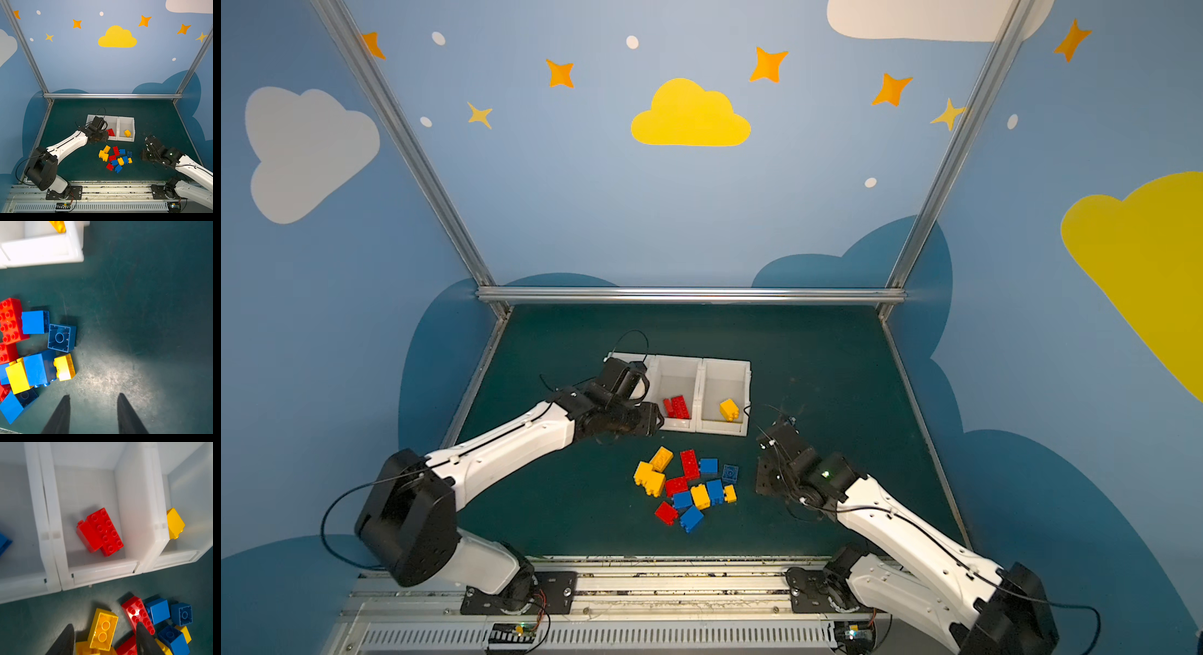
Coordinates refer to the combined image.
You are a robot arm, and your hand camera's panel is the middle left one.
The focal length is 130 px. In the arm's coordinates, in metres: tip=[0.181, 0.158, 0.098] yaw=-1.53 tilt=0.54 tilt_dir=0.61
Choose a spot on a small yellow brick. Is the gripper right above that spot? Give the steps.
Small yellow brick: pixel (65, 367)
Spot straight below the gripper: (108, 366)
Offset right in the image ≈ -0.059 m
Offset up in the image ≈ -0.003 m
Image right, in the arm's axes = (cos(yaw), sin(yaw)) = (cos(-1.53), sin(-1.53)) = (0.041, -0.999)
Image up, in the arm's axes = (-sin(yaw), cos(yaw)) = (0.999, 0.041)
Move = offset right × image right + offset up × image up = -0.059 × (0.041, -0.999) + (-0.003) × (0.999, 0.041) = (-0.005, 0.059) m
Target = tip + move = (0.181, 0.158) + (-0.005, 0.059) = (0.176, 0.217) m
Length of the move = √((-0.005)² + 0.059²) = 0.059 m
Lined up (within 0.02 m)? 0.059 ≥ 0.02, so no
